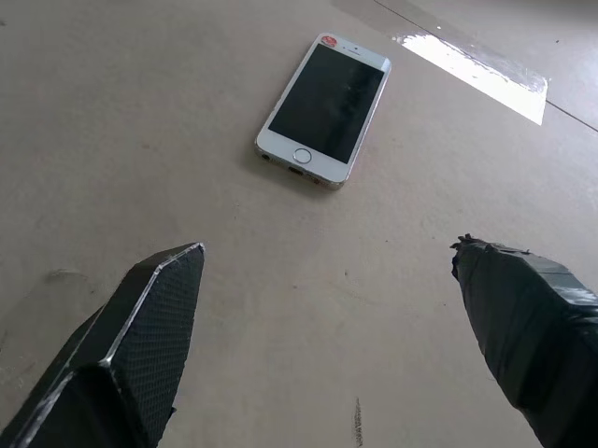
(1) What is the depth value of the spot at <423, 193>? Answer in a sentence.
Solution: The distance between the lens and the spot at <423, 193> is 8.3 inches.
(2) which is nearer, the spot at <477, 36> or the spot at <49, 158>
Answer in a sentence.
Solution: When the spot at <477, 36> and the spot at <49, 158> are compared by distance to the camera, the closer is the spot at <49, 158>.
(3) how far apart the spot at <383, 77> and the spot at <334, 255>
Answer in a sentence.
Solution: The direct distance between the spot at <383, 77> and the spot at <334, 255> works out to 5.3 inches.
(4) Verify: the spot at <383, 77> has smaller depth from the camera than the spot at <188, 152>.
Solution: no
